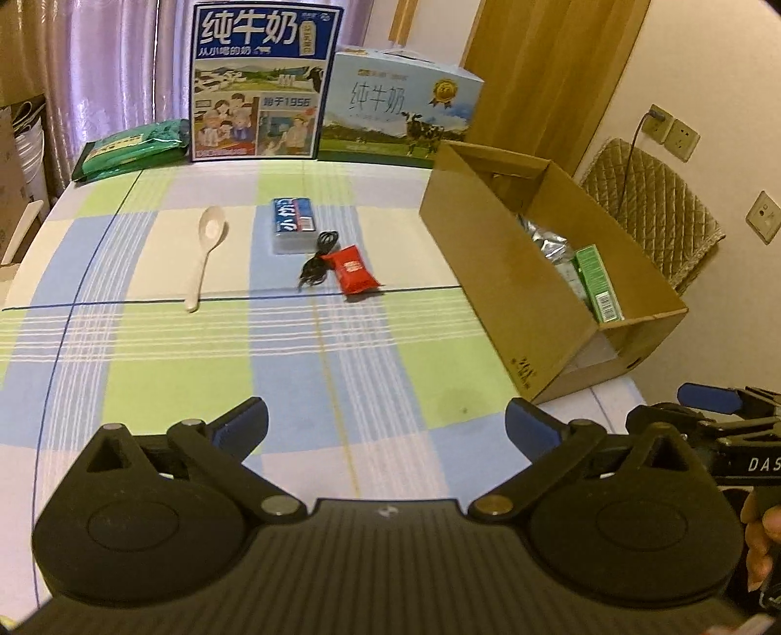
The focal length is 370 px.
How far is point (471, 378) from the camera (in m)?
0.364
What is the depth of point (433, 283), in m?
0.450
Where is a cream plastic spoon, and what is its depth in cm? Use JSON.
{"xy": [213, 219], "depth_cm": 41.5}
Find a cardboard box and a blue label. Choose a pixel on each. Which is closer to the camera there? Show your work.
Cardboard box: pixel (554, 351), depth ≈ 30.7 cm
Blue label: pixel (294, 215), depth ≈ 42.6 cm
Compare the depths: 30.7 < 42.6
Closer: cardboard box
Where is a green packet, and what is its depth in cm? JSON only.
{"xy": [164, 142], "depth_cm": 46.9}
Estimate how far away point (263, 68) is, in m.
0.440
